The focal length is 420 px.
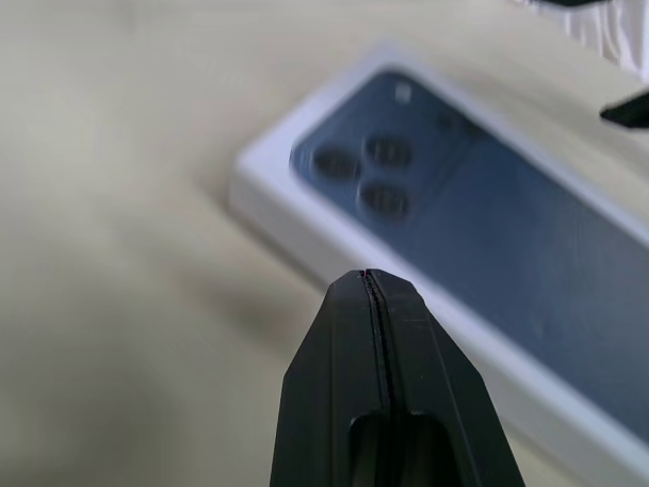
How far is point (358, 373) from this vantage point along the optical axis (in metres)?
0.062

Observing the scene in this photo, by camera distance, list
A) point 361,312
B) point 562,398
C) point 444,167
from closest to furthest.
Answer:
point 361,312, point 562,398, point 444,167

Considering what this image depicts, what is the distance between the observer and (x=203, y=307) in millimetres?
129

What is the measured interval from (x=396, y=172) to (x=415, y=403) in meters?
0.088

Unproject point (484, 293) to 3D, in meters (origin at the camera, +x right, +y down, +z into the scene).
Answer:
(0.045, 0.014, 0.117)

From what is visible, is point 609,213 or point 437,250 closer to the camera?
point 437,250

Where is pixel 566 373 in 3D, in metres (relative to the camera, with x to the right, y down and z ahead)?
(0.067, 0.036, 0.113)

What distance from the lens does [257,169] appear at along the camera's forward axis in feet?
0.431

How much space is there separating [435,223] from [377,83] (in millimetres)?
66

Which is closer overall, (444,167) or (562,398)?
(562,398)

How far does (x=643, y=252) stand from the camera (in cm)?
16.2

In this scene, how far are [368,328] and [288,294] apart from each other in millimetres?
74

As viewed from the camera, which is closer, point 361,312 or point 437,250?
point 361,312

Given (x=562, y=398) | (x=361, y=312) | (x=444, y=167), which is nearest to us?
(x=361, y=312)

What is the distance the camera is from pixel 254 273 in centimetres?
14.3

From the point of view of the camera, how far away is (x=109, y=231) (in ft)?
0.449

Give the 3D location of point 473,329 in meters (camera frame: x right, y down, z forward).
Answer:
(0.040, 0.023, 0.111)

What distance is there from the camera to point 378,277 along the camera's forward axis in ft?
0.291

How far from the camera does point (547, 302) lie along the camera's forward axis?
123 millimetres

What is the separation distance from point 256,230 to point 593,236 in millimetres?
123

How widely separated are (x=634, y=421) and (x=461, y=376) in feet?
0.275

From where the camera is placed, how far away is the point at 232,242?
148 mm
